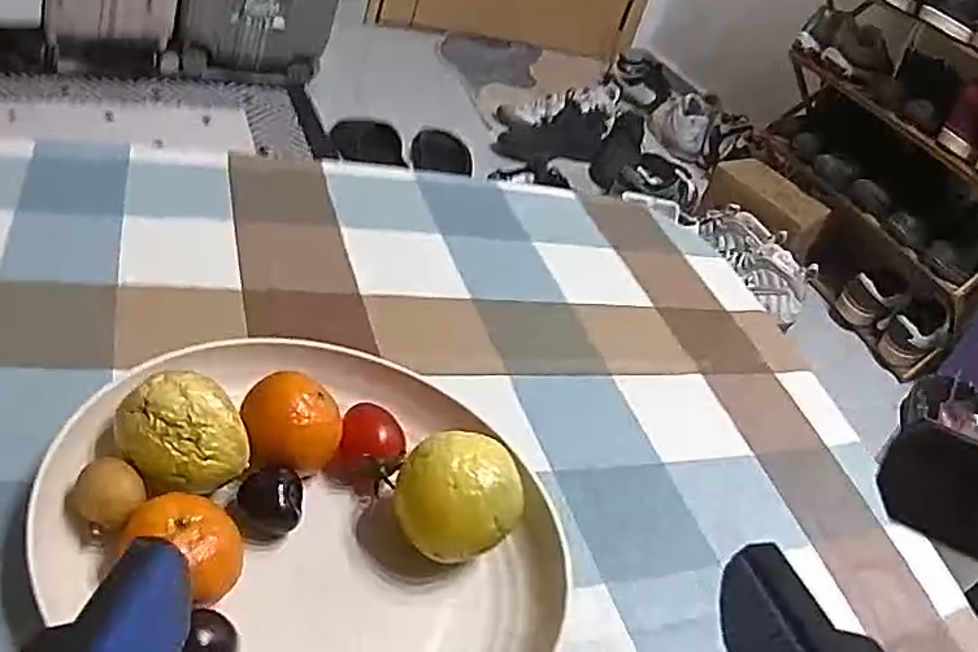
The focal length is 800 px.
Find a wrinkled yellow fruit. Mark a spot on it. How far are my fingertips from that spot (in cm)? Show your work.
Where the fingertips would meet: at (453, 540), depth ≈ 13.1 cm
Wrinkled yellow fruit: at (175, 429), depth ≈ 27.1 cm
Ahead = object depth - fingertip depth = 27.1 - 13.1 = 14.0 cm
Right of the fingertips ≈ -9.9 cm
Down from the fingertips ≈ 0.0 cm
Total distance = √(ahead² + right² + down²) = √(14.0² + (-9.9)² + 0.0²) = 17.1 cm
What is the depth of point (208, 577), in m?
0.247
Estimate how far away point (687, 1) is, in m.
2.451
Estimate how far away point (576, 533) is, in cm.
34.5
